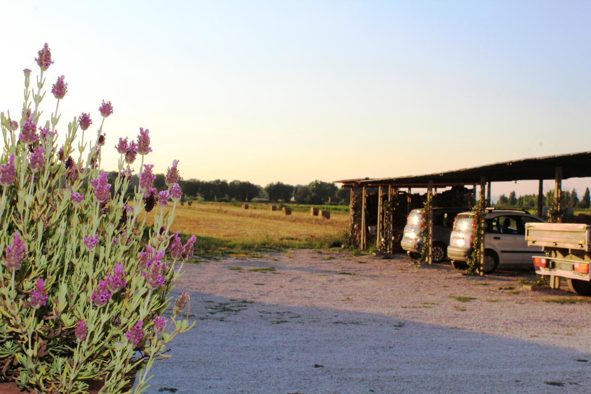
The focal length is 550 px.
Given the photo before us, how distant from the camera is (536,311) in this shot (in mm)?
10320

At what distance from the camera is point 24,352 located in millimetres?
2777

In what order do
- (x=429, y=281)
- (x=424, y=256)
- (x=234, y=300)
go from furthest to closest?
(x=424, y=256), (x=429, y=281), (x=234, y=300)

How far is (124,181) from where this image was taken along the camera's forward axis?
3.12m

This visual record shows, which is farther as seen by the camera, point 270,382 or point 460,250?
point 460,250

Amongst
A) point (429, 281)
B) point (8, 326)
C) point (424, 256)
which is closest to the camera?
point (8, 326)

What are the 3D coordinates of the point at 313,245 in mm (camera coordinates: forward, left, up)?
(24766, -794, -2166)

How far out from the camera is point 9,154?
2.77m

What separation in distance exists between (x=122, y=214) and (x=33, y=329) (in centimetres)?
77

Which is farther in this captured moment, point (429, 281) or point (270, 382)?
point (429, 281)

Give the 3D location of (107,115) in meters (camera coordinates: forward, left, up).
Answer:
(3.11, 1.05, 0.46)

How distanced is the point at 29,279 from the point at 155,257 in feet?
1.95

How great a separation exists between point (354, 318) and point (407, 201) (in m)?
13.4

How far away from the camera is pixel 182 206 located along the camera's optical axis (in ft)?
249

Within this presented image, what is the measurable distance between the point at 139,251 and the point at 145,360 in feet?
2.07

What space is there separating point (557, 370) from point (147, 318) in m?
5.25

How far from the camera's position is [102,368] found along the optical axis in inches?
114

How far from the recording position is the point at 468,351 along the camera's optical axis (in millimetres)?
7164

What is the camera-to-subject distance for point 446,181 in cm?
1977

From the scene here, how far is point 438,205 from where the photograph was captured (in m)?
21.4

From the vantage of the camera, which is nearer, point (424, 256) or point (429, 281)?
point (429, 281)

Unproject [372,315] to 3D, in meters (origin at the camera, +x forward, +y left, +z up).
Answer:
(9.62, -1.34, -2.06)

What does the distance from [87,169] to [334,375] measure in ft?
12.5
